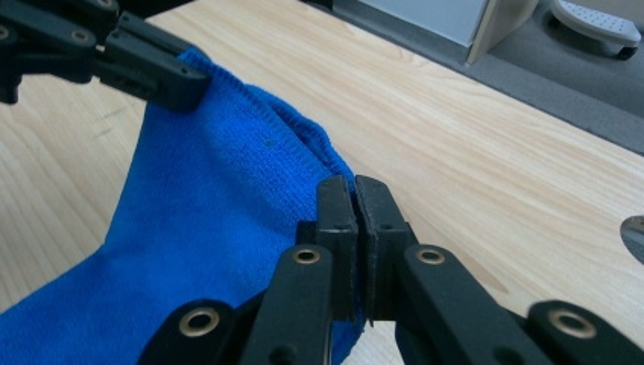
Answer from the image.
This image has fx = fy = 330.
The segment joining the surface at (508, 131) and the surface at (53, 215) has a length of 37.1 centimetres.
The estimated depth of the surface at (365, 285) from the camera is 7.7 centimetres.
The straight-line distance between the surface at (61, 76) and the surface at (375, 90) is 25.9 centimetres.
From the viewpoint of this photo, the surface at (61, 76) is 12.6 centimetres away.
From the lens, the surface at (508, 131) is about 29.2 centimetres away.
